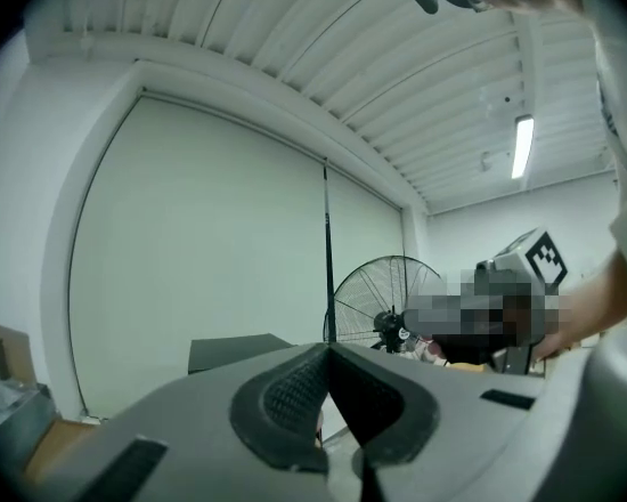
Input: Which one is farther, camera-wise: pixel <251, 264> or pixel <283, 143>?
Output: Pixel <283, 143>
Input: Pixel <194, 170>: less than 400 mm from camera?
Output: No
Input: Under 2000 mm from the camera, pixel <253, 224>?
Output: Yes
